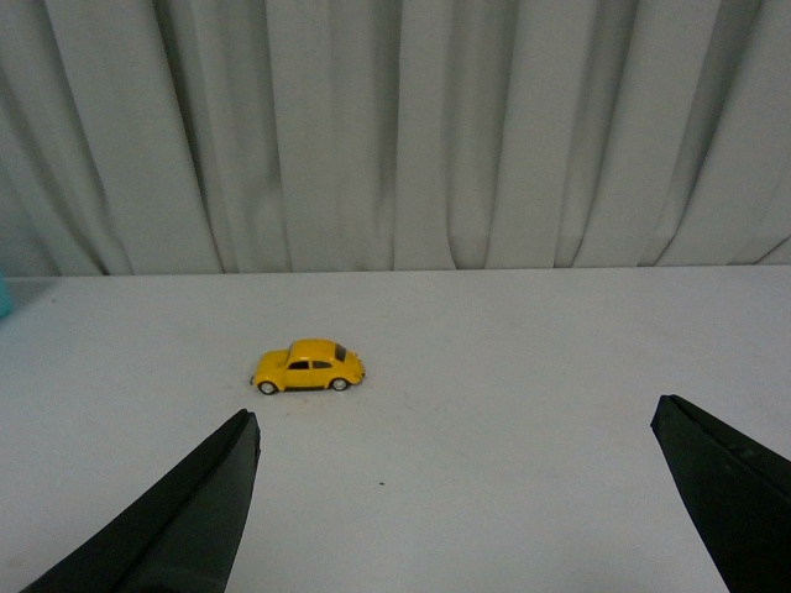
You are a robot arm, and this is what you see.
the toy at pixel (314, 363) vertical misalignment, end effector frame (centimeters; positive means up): -20
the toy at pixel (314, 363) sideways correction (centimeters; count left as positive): 8
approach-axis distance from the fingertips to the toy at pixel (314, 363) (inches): 11
